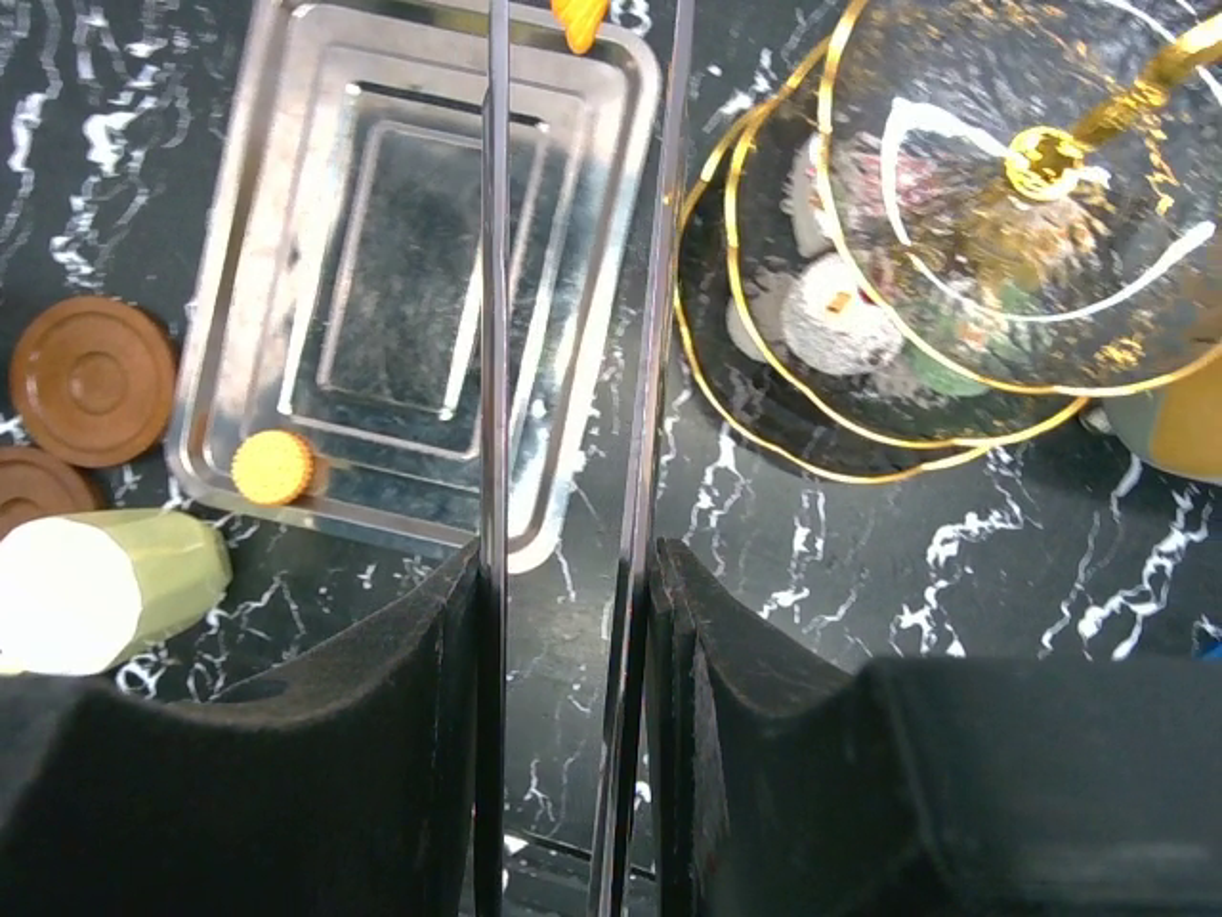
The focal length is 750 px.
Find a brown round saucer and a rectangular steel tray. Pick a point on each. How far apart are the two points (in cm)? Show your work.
Brown round saucer: at (90, 373), depth ≈ 48.1 cm
Rectangular steel tray: at (333, 335), depth ≈ 48.3 cm
Offset in the image plane ≈ 16.0 cm
Depth offset = 48.3 − 48.1 = 0.2 cm
Straight-line distance = √(offset in the image plane² + depth offset²) = √(16.0² + 0.2²) = 16.0 cm
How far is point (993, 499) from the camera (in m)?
0.475
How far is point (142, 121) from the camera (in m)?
0.482
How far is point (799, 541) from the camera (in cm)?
47.9
